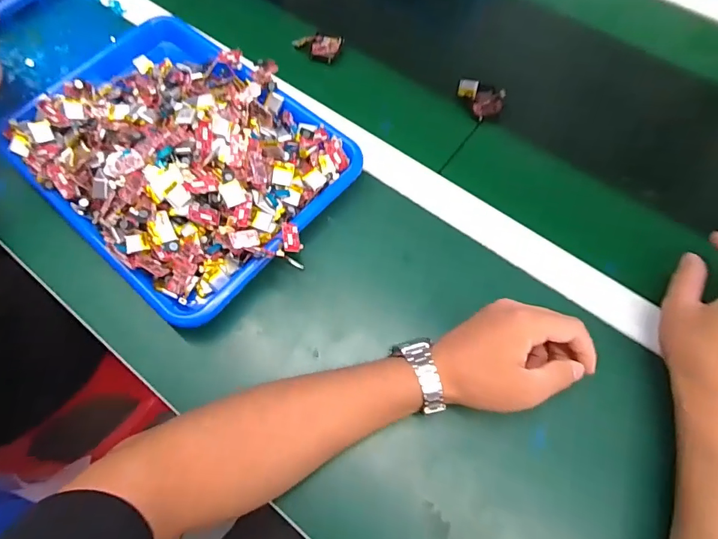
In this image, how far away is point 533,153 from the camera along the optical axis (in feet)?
1.80

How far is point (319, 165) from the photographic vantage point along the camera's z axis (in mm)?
439

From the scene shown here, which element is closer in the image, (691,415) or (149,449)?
(149,449)

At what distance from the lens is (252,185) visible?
0.40m

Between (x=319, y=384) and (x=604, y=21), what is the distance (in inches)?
41.54

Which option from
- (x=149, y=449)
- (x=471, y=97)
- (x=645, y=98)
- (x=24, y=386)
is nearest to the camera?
(x=149, y=449)

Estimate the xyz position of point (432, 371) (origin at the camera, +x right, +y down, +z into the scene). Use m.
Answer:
(0.054, 0.076, 0.335)

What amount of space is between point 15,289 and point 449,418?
1.725ft

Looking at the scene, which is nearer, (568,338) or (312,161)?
(568,338)

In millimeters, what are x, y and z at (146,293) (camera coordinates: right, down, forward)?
(-189, 22, 373)

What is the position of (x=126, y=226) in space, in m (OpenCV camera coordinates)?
(-0.215, -0.039, 0.388)

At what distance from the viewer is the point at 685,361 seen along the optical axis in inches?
13.93

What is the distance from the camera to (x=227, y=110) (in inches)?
16.83

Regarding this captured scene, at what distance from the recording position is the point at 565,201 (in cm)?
53.6

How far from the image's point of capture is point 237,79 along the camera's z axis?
0.46 meters

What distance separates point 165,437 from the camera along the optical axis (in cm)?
29.2

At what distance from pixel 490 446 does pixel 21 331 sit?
56.8cm

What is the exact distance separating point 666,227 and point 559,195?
115mm

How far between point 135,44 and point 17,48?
0.17 metres

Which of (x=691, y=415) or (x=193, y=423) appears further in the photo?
(x=691, y=415)

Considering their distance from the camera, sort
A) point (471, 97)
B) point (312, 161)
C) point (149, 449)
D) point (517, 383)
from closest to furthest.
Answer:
point (149, 449) → point (517, 383) → point (312, 161) → point (471, 97)

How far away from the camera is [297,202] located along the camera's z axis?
42.6 centimetres

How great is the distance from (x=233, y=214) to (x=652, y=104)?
0.97m
